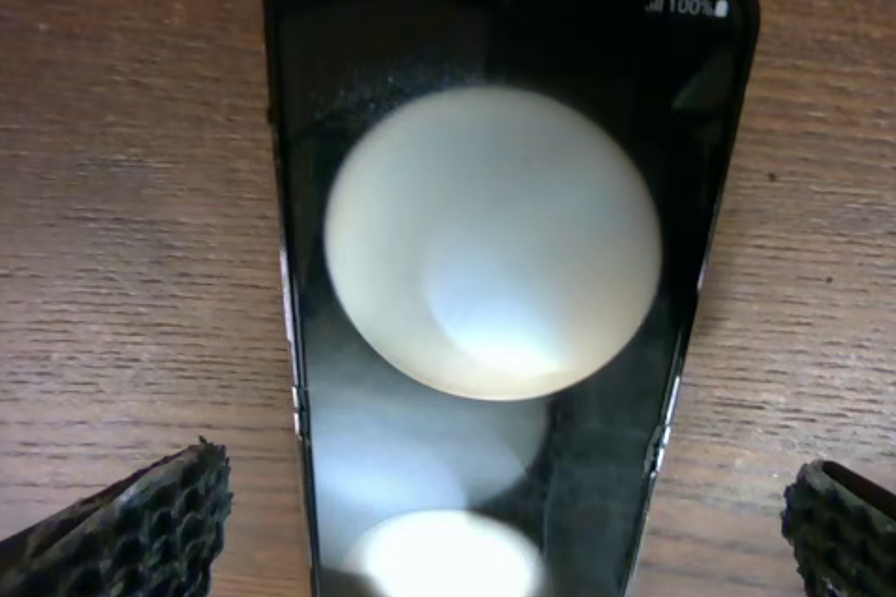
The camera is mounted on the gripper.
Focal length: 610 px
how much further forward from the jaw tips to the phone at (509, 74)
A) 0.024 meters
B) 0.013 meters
A
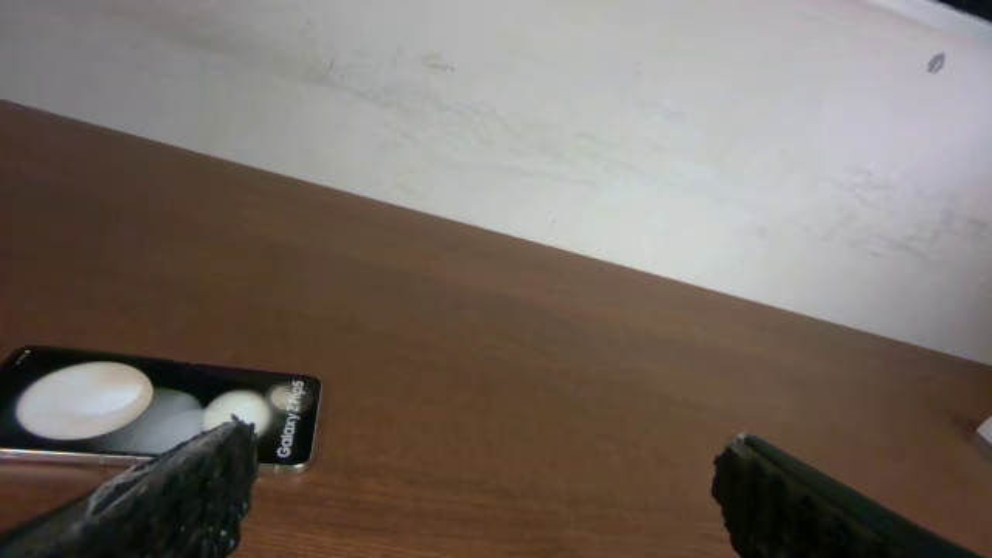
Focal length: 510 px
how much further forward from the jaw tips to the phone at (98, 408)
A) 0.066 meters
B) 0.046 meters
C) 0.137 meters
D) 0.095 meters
C
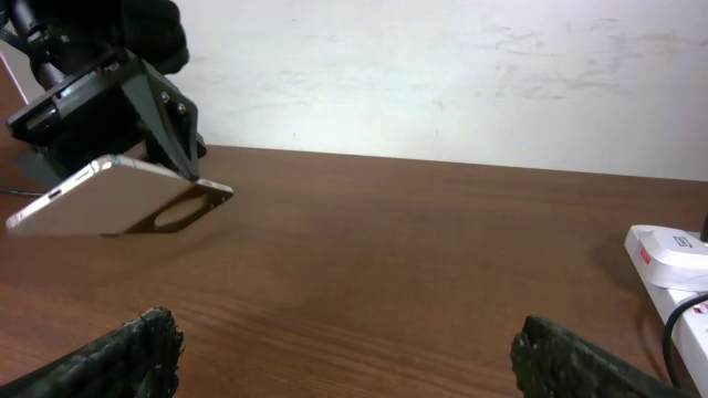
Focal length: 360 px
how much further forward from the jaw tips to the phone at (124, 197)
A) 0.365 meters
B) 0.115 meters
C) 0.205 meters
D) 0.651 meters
B
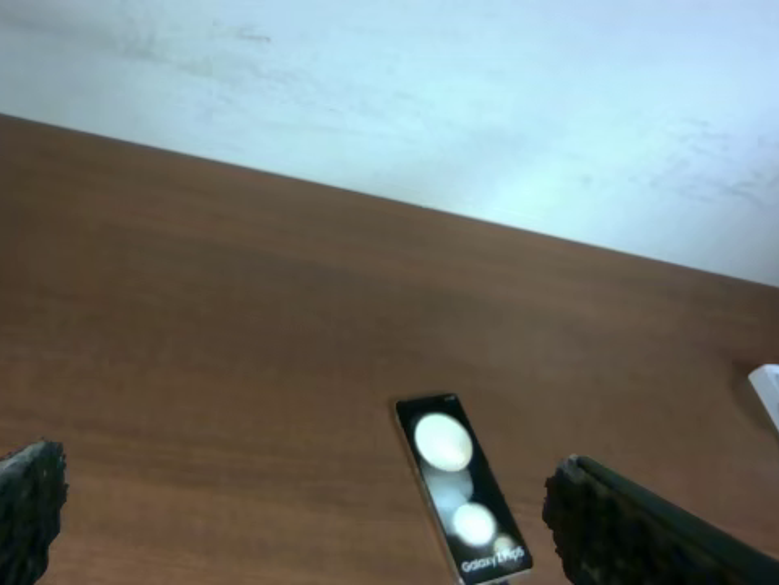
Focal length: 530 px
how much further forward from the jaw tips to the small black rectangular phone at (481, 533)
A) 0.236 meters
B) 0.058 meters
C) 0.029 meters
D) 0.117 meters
A
